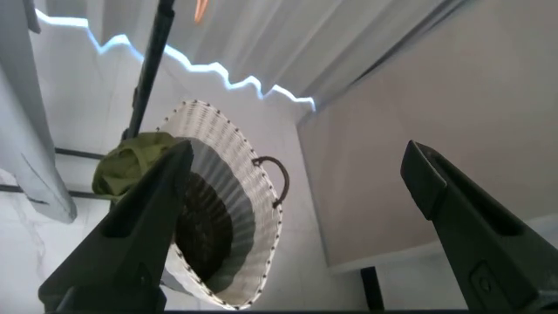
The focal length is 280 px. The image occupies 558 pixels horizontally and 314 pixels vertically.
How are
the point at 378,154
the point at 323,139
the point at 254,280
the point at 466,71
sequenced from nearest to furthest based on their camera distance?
the point at 254,280, the point at 466,71, the point at 378,154, the point at 323,139

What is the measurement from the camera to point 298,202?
1.396m

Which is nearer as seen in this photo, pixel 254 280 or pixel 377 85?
pixel 254 280

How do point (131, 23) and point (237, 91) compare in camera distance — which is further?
point (237, 91)

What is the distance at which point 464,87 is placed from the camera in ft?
3.158

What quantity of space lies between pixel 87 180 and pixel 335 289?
1.110 metres

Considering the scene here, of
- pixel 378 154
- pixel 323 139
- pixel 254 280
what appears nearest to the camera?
pixel 254 280

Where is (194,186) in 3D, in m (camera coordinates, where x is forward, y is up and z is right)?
(1.015, -0.104, -0.298)

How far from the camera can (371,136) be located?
1220 millimetres

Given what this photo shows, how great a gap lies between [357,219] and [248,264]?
632 mm

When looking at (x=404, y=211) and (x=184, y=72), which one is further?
(x=184, y=72)

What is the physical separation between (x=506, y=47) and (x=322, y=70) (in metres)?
0.781

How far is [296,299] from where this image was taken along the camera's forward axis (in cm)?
117.2

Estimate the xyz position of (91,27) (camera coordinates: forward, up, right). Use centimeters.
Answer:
(114.4, 53.4, -76.6)

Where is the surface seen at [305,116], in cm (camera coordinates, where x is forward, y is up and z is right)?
(156.3, 22.7, 15.5)

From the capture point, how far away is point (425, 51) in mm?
1084

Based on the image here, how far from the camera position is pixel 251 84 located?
155.2cm

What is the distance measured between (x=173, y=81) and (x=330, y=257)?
42.83 inches

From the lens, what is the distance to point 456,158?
0.952 metres

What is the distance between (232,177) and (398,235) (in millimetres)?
673

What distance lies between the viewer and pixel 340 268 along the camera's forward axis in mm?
1248

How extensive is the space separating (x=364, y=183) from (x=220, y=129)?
702 millimetres

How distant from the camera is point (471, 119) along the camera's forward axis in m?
0.933
